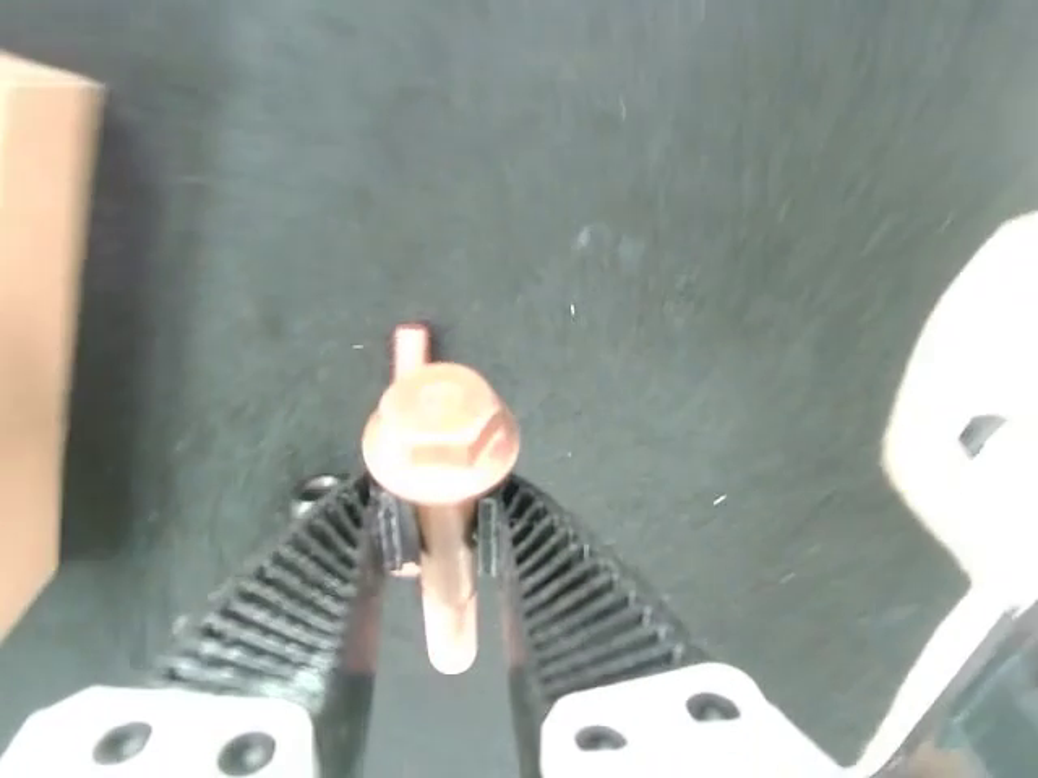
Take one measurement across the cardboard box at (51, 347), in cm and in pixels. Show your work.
True span ≈ 15.2 cm
Edges: (51, 68), (51, 579)
Span in the image = 579 - 68 = 511 px
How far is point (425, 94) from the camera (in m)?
0.188
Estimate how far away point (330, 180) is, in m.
0.196
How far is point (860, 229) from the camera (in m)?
0.196
